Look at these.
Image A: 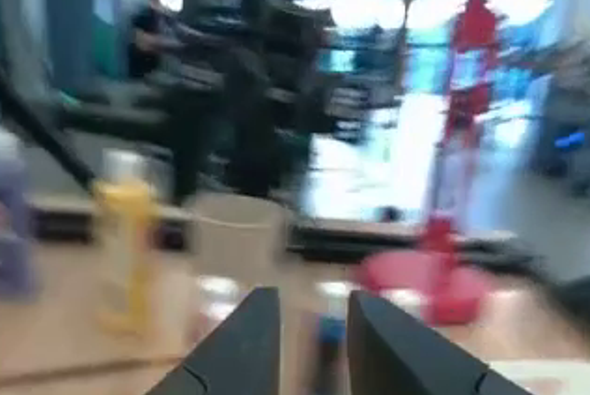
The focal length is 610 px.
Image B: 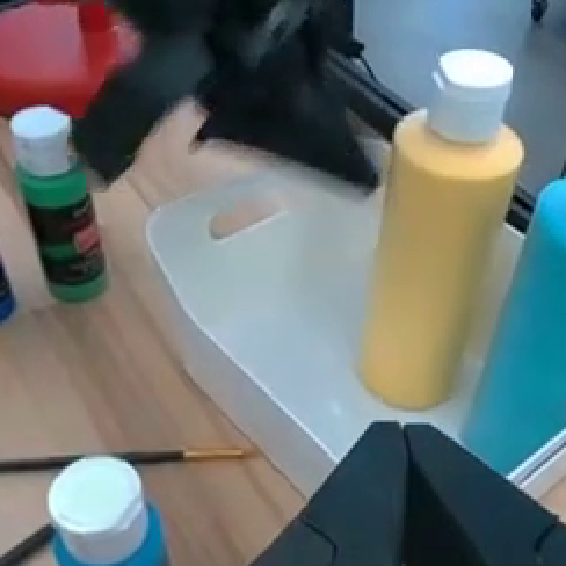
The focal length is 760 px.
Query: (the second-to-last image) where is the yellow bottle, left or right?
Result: left
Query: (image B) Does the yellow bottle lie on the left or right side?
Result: right
